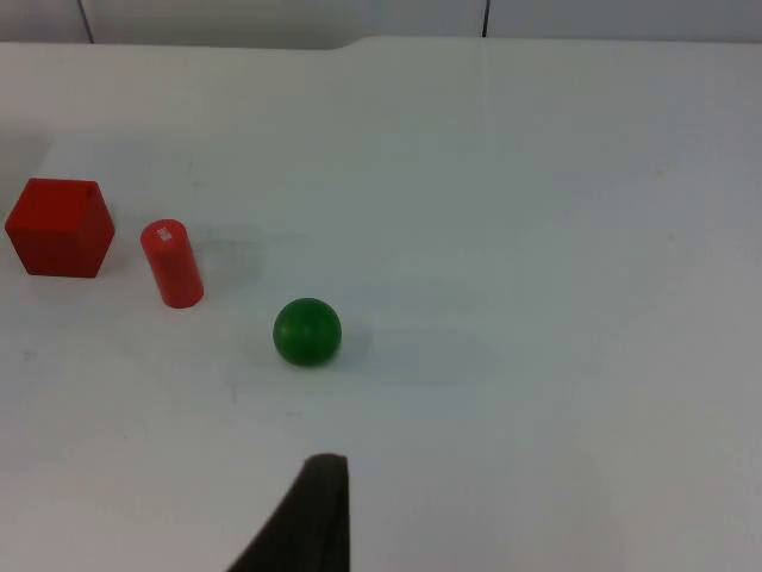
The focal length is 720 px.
Operator: Would moving the green ball rightward in the camera view bring it horizontally closer to the red cylinder at pixel <172, 262>?
A) no
B) yes
Robot: A
Operator: To push the green ball toward the red cylinder at pixel <172, 262>, should I put my hand on the right or left side of the green ball, as seen from the camera?
A) right
B) left
Robot: A
